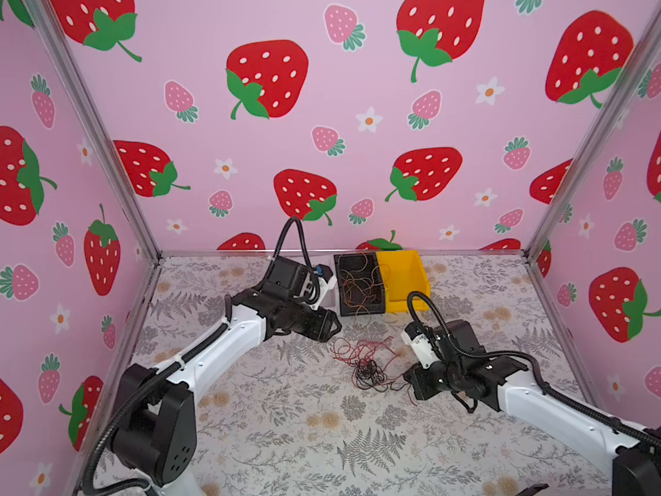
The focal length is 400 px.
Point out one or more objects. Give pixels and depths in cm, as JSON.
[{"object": "black plastic storage bin", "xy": [370, 280], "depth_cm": 109.8}]
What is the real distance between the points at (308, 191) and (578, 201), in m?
0.738
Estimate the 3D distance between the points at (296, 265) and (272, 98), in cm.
45.9
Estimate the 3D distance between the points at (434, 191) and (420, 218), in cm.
9.3
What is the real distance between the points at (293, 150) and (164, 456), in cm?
79.1
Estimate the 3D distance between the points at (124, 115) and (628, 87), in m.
1.135
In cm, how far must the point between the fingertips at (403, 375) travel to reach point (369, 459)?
19.2
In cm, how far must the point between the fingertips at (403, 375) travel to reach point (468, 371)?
22.0
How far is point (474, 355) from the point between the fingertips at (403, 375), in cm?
22.6
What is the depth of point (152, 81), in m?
0.881
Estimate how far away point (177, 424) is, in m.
0.454
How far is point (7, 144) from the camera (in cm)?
69.7
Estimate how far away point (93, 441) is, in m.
0.913
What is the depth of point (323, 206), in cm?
115.0
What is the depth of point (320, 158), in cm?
102.9
